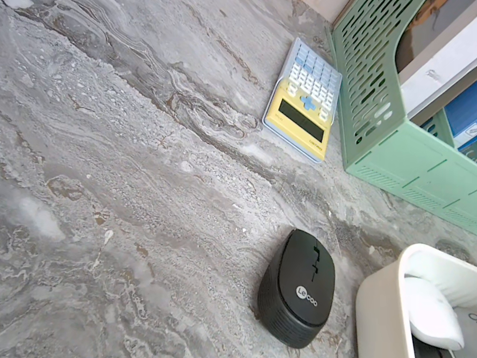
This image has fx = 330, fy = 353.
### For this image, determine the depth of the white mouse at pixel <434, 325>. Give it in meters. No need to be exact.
0.28 m

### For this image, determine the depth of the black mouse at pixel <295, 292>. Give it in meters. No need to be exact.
0.25 m

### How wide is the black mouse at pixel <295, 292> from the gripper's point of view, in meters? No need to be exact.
0.06 m

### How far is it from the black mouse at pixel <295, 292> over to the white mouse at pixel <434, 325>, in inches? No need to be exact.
5 in

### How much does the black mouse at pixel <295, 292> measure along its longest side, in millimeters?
85 mm

